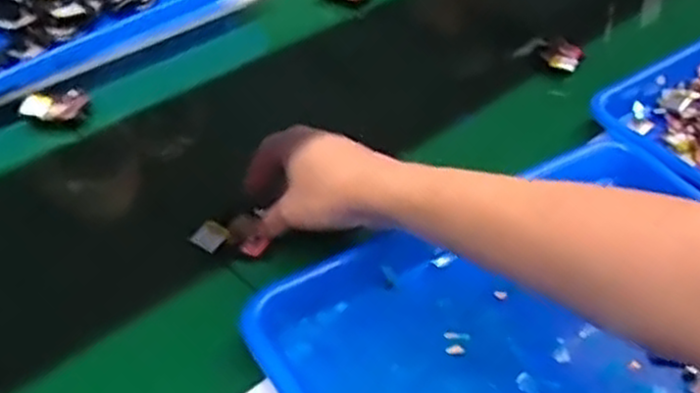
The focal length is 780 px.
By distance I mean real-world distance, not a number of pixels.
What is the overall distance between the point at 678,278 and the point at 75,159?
0.77 meters

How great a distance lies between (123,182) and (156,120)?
3.41 inches

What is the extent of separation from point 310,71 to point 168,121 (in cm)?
65.8

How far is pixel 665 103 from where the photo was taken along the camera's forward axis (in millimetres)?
649

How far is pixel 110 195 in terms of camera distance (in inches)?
38.52

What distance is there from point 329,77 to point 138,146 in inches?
27.54

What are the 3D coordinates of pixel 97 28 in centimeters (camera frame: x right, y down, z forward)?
(-23.4, -15.7, 75.2)

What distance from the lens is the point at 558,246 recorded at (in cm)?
39.1

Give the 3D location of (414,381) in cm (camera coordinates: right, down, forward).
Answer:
(3.9, 11.1, 46.4)

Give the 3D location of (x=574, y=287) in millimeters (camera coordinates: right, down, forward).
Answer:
(118, 48, 398)

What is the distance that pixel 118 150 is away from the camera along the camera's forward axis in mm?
972

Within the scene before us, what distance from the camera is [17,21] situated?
2.488 ft

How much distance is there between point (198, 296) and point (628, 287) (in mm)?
290

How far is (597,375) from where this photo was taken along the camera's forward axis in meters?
0.46

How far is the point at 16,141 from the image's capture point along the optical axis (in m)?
0.66

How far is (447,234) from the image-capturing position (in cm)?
44.7

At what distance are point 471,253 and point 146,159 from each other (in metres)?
0.63

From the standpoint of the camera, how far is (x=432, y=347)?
48.0 centimetres
